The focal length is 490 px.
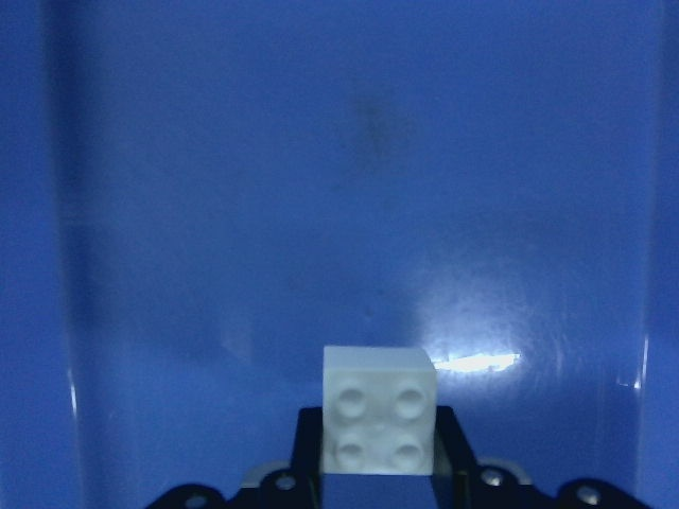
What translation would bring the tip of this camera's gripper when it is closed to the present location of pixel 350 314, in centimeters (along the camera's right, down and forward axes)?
(-0.9, -3.6, 2.0)

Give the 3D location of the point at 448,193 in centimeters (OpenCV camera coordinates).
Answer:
(3.8, -2.2, 17.8)

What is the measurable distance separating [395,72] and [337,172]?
40 mm

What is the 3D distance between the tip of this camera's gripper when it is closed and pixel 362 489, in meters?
0.04

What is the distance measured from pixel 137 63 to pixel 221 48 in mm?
28

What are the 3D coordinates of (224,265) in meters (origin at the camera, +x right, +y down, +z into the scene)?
(-0.043, 0.004, 0.175)

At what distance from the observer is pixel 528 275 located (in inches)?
7.24

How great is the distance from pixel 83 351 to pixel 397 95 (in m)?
0.14

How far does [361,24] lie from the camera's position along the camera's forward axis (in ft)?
0.55

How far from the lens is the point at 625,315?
7.45 inches

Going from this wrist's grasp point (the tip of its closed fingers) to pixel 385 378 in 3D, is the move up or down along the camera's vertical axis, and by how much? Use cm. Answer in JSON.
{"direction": "up", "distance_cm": 2.4}

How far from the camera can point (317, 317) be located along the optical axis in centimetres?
18.0

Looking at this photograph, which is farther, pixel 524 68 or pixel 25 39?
pixel 524 68

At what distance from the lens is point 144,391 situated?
178mm

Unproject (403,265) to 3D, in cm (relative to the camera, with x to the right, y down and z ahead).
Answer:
(2.2, 0.4, 17.9)

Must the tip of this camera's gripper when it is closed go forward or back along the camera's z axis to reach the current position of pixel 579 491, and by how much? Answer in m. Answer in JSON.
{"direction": "back", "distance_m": 0.055}

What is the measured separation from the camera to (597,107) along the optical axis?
0.585ft

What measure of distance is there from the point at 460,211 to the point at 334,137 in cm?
5.3

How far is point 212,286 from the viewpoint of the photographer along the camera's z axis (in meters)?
0.17

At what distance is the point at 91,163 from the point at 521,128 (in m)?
0.15

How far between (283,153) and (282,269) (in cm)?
4.1

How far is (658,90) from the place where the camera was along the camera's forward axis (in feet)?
0.59

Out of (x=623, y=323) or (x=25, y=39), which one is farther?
(x=623, y=323)

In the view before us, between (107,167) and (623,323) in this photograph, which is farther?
(623,323)

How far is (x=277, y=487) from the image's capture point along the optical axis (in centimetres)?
11.0
